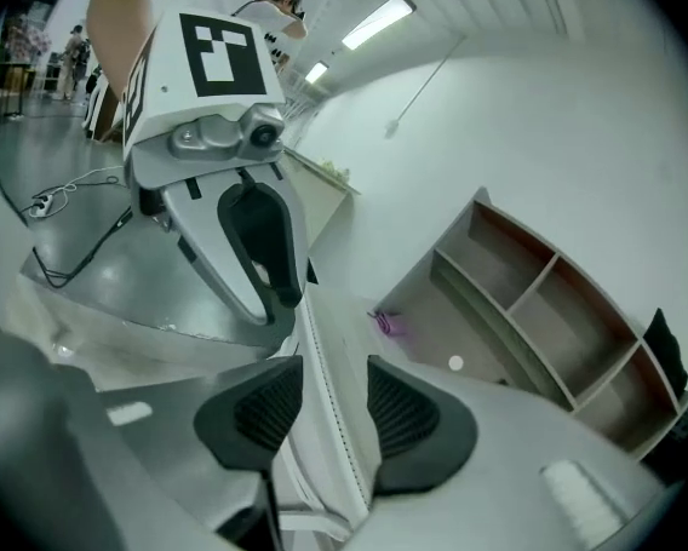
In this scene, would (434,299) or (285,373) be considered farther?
(434,299)

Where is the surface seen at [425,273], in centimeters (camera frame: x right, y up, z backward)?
(31.1, 0.7, -66.9)

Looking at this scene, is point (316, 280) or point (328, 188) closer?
point (328, 188)

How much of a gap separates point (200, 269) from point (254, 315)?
0.151 ft

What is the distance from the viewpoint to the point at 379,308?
0.71 metres

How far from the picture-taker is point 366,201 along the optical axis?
1.13 meters

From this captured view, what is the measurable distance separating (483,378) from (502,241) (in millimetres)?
448

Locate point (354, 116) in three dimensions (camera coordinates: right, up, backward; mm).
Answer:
(141, 1805, -1680)

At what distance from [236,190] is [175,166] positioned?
0.150ft

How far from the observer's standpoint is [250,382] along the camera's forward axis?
5.0cm

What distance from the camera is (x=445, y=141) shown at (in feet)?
2.51

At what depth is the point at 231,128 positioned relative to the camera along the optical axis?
0.307 ft

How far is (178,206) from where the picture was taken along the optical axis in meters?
0.08

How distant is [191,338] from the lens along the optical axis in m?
0.58

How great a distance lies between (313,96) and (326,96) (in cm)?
76.0

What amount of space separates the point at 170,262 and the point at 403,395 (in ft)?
3.68

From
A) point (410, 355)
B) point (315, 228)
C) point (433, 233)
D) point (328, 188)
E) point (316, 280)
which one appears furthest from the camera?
point (316, 280)

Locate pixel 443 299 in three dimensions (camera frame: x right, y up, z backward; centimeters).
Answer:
(36.8, -9.1, -63.4)

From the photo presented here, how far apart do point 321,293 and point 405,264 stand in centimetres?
42.2

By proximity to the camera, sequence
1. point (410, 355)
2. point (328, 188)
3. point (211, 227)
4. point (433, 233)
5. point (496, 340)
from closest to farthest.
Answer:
point (211, 227) < point (496, 340) < point (410, 355) < point (433, 233) < point (328, 188)

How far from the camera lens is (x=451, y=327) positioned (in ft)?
1.94

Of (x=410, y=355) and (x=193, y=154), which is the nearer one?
(x=193, y=154)

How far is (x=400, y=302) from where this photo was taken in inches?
28.70
